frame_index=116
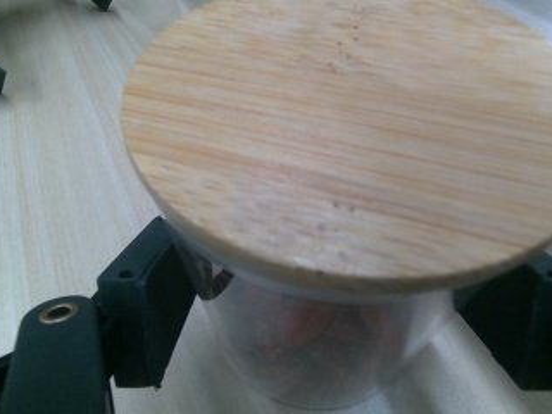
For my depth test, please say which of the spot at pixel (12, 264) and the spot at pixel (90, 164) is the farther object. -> the spot at pixel (90, 164)
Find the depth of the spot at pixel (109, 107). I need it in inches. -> 7.7 inches
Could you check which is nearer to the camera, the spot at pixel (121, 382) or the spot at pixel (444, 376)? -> the spot at pixel (121, 382)
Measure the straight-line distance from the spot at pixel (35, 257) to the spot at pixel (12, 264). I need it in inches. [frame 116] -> 0.3 inches
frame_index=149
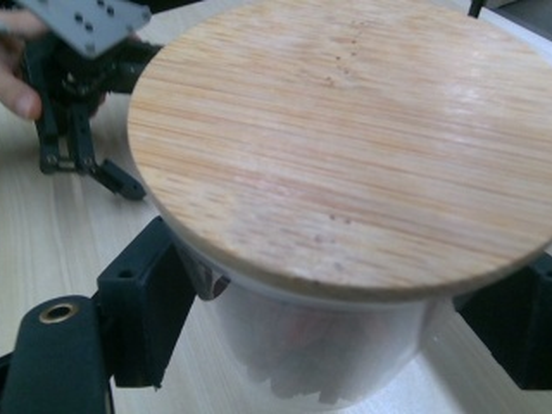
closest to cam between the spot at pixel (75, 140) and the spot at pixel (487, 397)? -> the spot at pixel (487, 397)
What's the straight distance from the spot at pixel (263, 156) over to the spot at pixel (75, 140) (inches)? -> 10.4 inches
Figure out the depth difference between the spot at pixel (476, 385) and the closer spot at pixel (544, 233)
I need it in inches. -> 6.0 inches
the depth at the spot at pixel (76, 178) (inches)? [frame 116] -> 6.6 inches
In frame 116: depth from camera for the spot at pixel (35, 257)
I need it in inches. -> 5.6 inches
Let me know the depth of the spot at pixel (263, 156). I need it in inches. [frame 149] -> 2.3 inches
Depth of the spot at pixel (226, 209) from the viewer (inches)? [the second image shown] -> 2.1 inches
